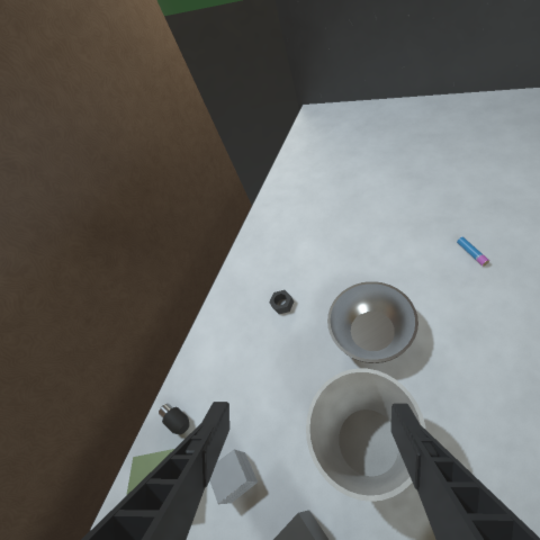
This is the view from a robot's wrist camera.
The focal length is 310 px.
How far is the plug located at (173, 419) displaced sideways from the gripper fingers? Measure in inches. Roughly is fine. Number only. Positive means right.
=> -5
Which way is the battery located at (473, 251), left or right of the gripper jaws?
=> right
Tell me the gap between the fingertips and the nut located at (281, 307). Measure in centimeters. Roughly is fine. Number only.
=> 25
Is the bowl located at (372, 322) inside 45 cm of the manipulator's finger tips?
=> yep
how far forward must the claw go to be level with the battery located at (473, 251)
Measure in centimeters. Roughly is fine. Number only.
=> 25
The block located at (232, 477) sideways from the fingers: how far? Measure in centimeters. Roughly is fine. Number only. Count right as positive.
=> -7
